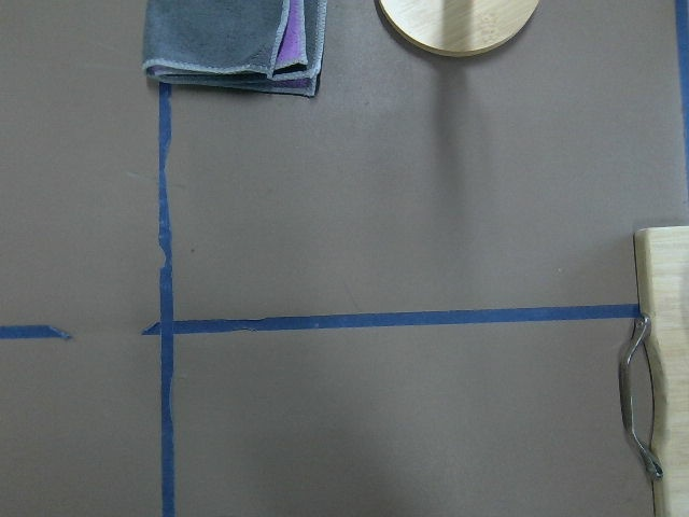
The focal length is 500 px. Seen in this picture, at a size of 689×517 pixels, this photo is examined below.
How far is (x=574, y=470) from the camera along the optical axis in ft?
1.205

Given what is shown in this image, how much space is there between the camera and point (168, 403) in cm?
37.5

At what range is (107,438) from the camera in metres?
0.374

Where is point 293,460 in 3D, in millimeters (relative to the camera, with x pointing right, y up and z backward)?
(-39, -152, -371)

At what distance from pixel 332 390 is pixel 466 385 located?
10.1 cm

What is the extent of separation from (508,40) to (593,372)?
0.851 feet

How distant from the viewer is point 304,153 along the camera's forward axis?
382 millimetres

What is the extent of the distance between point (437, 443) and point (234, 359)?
0.164 m

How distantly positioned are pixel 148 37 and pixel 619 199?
1.227 ft

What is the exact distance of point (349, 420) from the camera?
37.2 centimetres

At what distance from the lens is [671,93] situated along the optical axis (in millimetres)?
379

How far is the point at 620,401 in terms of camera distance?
0.369 m

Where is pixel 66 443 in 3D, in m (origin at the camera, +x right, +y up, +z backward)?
(-0.211, -0.141, -0.374)

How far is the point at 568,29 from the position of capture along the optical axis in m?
0.383

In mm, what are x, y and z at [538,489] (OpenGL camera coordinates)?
(142, -172, -367)

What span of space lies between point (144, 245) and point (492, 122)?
0.282 metres

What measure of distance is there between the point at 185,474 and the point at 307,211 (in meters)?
0.217

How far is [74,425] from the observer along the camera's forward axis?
1.230ft
